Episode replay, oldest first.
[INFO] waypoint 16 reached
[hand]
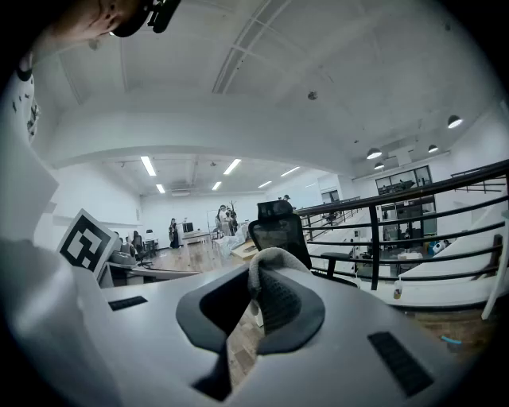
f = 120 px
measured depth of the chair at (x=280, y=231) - 0.99 metres
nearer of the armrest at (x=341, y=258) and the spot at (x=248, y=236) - the armrest at (x=341, y=258)
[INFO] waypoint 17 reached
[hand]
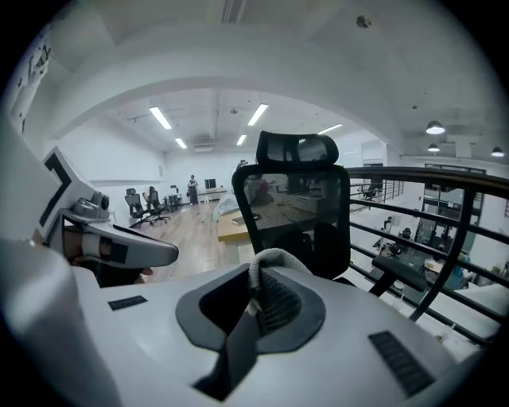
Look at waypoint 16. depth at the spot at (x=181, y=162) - 3.35 metres
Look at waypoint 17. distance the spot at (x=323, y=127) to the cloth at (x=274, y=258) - 5.42 metres
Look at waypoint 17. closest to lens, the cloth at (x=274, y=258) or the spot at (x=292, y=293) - the spot at (x=292, y=293)
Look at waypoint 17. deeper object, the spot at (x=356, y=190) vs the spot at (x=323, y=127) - the spot at (x=323, y=127)
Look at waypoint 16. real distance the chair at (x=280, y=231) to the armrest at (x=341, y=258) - 0.52 metres
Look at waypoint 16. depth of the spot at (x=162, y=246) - 4.30 metres
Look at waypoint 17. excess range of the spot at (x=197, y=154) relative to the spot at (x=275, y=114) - 1.67 metres
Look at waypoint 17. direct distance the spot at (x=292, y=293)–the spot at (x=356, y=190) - 3.60 metres
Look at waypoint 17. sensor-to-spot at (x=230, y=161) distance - 5.09 metres
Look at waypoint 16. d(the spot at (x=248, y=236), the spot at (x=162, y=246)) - 5.00 metres
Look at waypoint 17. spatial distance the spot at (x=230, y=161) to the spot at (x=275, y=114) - 2.71 metres
